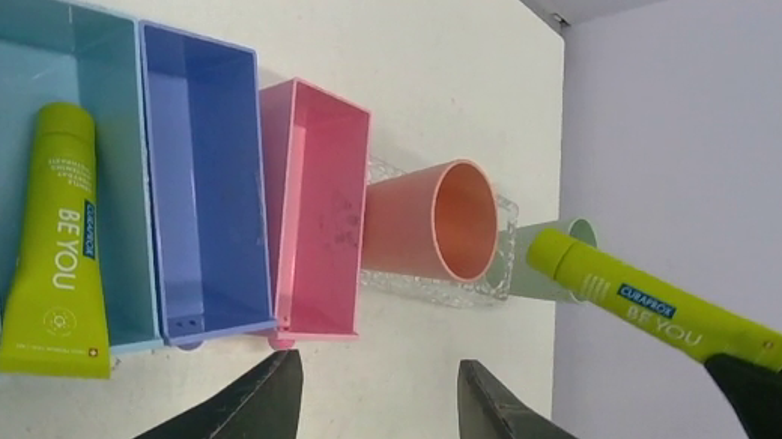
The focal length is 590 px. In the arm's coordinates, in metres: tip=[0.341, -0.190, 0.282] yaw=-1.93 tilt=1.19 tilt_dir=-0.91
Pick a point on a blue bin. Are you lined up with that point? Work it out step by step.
Blue bin: at (205, 190)
Spot straight below the gripper: (65, 343)
Offset right in the picture ≈ 0.110 m
Offset up in the picture ≈ 0.096 m
Picture right, in the arm's axes = (cos(yaw), sin(yaw)) = (cos(-1.93), sin(-1.93)) = (-0.352, -0.936)
Picture up, in the arm's axes = (-sin(yaw), cos(yaw)) = (0.936, -0.352)
Move = offset right × picture right + offset up × picture up = 0.110 × (-0.352, -0.936) + 0.096 × (0.936, -0.352) = (0.051, -0.137) m
Target = tip + move = (0.341, -0.190) + (0.051, -0.137) = (0.392, -0.327) m
Length of the move = √(0.051² + (-0.137)²) = 0.146 m
Lined up (within 0.02 m)? 0.146 ≥ 0.02, so no
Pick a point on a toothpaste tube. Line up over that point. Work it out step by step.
Toothpaste tube: at (51, 242)
Spot straight below the gripper: (65, 343)
Offset right in the picture ≈ -0.001 m
Offset up in the picture ≈ 0.046 m
Picture right, in the arm's axes = (cos(yaw), sin(yaw)) = (cos(-1.93), sin(-1.93)) = (-0.352, -0.936)
Picture up, in the arm's axes = (-sin(yaw), cos(yaw)) = (0.936, -0.352)
Move = offset right × picture right + offset up × picture up = -0.001 × (-0.352, -0.936) + 0.046 × (0.936, -0.352) = (0.043, -0.015) m
Target = tip + move = (0.341, -0.190) + (0.043, -0.015) = (0.384, -0.205) m
Length of the move = √(0.043² + (-0.015)²) = 0.046 m
Lined up before the move (within 0.02 m)? 0.046 ≥ 0.02, so no
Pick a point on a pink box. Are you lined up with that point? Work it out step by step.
Pink box: at (313, 205)
Spot straight below the gripper: (65, 343)
Offset right in the picture ≈ 0.201 m
Offset up in the picture ≈ 0.098 m
Picture right, in the arm's axes = (cos(yaw), sin(yaw)) = (cos(-1.93), sin(-1.93)) = (-0.352, -0.936)
Picture up, in the arm's axes = (-sin(yaw), cos(yaw)) = (0.936, -0.352)
Move = offset right × picture right + offset up × picture up = 0.201 × (-0.352, -0.936) + 0.098 × (0.936, -0.352) = (0.021, -0.223) m
Target = tip + move = (0.341, -0.190) + (0.021, -0.223) = (0.362, -0.413) m
Length of the move = √(0.021² + (-0.223)²) = 0.224 m
Lined up (within 0.02 m)? 0.224 ≥ 0.02, so no
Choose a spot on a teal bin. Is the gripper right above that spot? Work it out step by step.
Teal bin: at (32, 47)
Spot straight below the gripper: (65, 343)
Offset right in the picture ≈ 0.006 m (measured parallel to the ground, though from here the point appears left of the landing spot)
Offset up in the picture ≈ 0.156 m
Picture right, in the arm's axes = (cos(yaw), sin(yaw)) = (cos(-1.93), sin(-1.93)) = (-0.352, -0.936)
Picture up, in the arm's axes = (-sin(yaw), cos(yaw)) = (0.936, -0.352)
Move = offset right × picture right + offset up × picture up = 0.006 × (-0.352, -0.936) + 0.156 × (0.936, -0.352) = (0.144, -0.061) m
Target = tip + move = (0.341, -0.190) + (0.144, -0.061) = (0.485, -0.251) m
Length of the move = √(0.144² + (-0.061)²) = 0.156 m
Lined up (within 0.02 m)? 0.156 ≥ 0.02, so no
